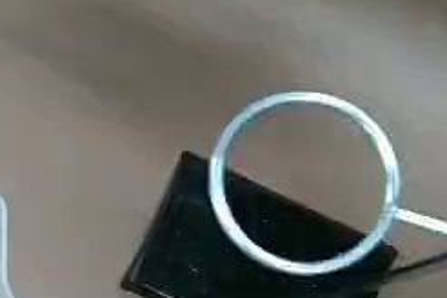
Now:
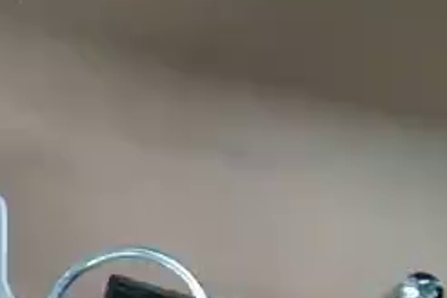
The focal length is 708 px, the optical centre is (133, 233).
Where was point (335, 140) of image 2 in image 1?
[434, 51]
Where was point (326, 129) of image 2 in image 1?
[426, 39]
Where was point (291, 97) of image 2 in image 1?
out of view
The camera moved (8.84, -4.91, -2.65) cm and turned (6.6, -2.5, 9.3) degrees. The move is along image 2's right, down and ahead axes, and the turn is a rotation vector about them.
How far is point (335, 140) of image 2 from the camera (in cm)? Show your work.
Same point in image 1: (434, 51)
Lens distortion: small
Corrected for the turn = (434, 51) rotated by (-6.6, 2.5, -9.3) degrees = (436, 85)
Disparity in x = 436 - 335 = 101 px
Pixels from centre = 436 - 133 = 303 px
Depth = (focal length × move right - pixels from centre × move ahead) / disparity = (708 × 8.84 - 303 × (-2.65)) / 101 = (6258.72 - (-802.95)) / 101 = 7061.67 / 101 = 69.9 cm
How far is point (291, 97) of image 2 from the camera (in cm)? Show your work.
Same point in image 1: out of view, so can't triangulate
Depth by eye ≈ 70.4 cm
